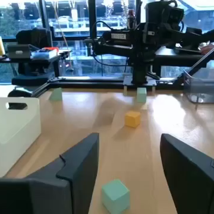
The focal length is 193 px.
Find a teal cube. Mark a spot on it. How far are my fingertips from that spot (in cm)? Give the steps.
Where the fingertips would meet: pixel (130, 142), depth ≈ 11.0 cm
Teal cube: pixel (115, 195), depth ≈ 26.0 cm
Forward = object depth − fingertip depth = 26.0 − 11.0 = 15.0 cm
Right of the fingertips ≈ -0.7 cm
Down from the fingertips ≈ 9.8 cm
Distance = √(forward² + right² + down²) = √(15.0² + (-0.7)² + 9.8²) = 17.9 cm
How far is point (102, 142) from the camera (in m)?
0.424
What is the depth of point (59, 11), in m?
2.784
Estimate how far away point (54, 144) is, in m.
0.425
